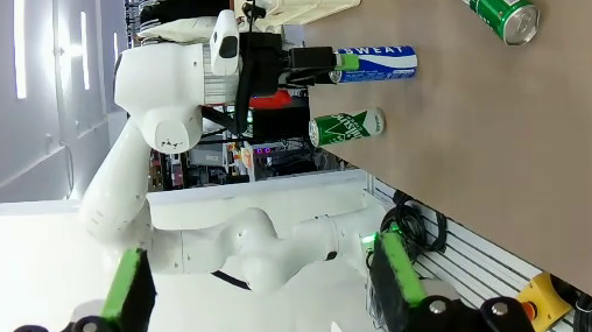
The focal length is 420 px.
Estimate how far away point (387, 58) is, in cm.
61.2
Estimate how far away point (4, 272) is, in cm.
181.2
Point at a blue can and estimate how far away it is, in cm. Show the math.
Location: (383, 62)
Opposite edges: (372, 47), (374, 81)
Apparent span = √((374 − 372)² + (81 − 47)²) = 34 px
True span ≈ 5.1 cm
Depth = focal length × true span ÷ apparent span = 420 × 5.1 ÷ 34 = 63.0 cm
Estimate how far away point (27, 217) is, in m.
1.83
